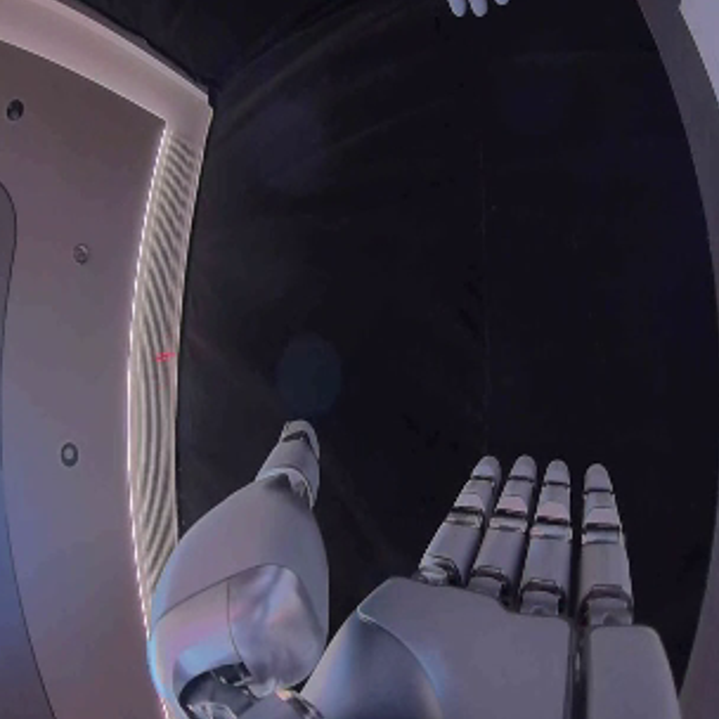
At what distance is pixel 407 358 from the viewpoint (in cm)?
71.6

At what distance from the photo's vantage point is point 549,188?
0.55 meters

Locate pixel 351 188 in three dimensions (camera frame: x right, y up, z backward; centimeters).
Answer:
(-2.9, 37.5, -83.1)

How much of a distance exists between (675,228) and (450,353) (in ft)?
1.71

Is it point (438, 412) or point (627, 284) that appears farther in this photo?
point (438, 412)

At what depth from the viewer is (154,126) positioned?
1193mm

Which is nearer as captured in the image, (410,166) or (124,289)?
(410,166)

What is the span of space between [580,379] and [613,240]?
236mm

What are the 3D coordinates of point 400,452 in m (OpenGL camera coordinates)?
(0.094, -0.172, -0.716)

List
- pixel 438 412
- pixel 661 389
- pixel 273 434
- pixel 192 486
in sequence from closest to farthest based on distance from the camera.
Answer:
pixel 661 389 → pixel 438 412 → pixel 273 434 → pixel 192 486

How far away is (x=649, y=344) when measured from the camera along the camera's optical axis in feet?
1.43

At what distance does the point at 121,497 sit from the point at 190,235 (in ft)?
3.15

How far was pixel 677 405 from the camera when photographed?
394 millimetres

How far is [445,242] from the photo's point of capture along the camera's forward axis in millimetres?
678

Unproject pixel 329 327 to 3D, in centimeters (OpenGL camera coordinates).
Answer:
(-7.8, 6.8, -84.5)

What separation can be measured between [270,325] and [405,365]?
0.47 m

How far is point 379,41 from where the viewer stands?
2.644 ft

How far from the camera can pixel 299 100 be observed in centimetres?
97.7

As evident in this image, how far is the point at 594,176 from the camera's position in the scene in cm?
49.9

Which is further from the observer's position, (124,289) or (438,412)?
(124,289)

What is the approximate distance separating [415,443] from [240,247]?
836 mm

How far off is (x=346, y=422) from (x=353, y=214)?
436 mm

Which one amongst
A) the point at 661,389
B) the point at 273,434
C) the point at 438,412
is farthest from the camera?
the point at 273,434
